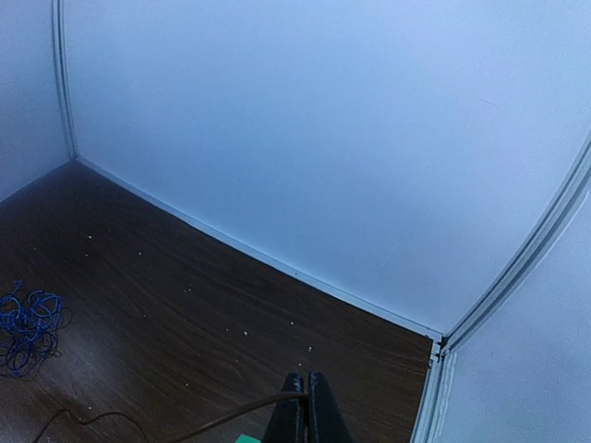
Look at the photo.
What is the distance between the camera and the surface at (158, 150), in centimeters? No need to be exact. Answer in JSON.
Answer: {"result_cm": 66}
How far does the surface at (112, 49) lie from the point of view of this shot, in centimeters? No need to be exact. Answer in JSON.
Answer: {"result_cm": 56}
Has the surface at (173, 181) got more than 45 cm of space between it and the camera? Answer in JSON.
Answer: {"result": true}
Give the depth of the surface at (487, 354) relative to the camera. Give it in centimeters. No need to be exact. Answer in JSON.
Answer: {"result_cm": 42}
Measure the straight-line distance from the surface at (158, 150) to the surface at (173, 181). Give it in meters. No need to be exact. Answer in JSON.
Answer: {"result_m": 0.08}
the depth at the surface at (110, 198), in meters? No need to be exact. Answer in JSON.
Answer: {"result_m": 0.70}
